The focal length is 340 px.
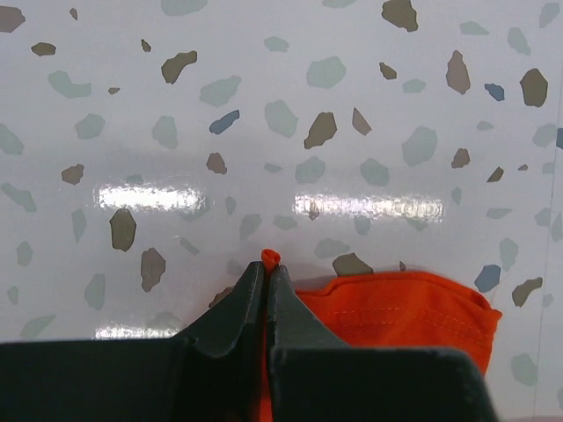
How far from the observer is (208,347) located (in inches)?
2.64

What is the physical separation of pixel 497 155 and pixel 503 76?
3.9 cm

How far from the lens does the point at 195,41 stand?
0.158 meters

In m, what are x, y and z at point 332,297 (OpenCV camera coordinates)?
(0.021, 0.040, 0.162)

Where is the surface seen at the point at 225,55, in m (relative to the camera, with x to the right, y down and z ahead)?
(-0.029, -0.074, 0.160)

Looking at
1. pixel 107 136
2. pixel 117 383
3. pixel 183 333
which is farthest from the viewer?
pixel 107 136

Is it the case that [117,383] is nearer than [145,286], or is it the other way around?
[117,383]

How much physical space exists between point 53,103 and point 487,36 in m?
0.210

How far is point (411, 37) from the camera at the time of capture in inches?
6.48

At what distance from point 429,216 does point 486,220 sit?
30 millimetres

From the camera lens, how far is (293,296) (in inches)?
4.12

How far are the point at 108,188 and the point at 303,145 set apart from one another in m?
0.094

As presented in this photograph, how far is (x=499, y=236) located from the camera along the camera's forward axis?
0.567ft

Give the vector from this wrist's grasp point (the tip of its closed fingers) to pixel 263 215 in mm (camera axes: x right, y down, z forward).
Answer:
(-3, -23, 17)

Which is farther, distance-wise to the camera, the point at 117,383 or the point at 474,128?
the point at 474,128

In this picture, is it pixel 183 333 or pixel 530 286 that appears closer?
pixel 183 333

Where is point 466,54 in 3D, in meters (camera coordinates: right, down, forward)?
(0.088, -0.078, 0.167)

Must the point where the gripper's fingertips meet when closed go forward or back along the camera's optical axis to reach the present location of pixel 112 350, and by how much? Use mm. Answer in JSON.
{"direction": "back", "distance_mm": 115}

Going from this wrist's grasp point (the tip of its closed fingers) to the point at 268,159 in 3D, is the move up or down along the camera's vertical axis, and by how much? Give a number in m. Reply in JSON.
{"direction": "up", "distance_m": 0.050}

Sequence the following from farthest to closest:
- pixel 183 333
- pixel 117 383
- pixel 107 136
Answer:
1. pixel 107 136
2. pixel 183 333
3. pixel 117 383

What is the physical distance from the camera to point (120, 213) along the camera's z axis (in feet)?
0.527

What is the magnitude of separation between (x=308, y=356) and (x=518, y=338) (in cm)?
19.3

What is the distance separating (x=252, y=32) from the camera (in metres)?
0.160

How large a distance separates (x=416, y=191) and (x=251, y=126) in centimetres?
8.7

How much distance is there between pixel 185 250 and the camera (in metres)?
0.163

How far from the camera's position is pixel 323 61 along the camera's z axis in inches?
6.40

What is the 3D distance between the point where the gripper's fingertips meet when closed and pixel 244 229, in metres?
0.027
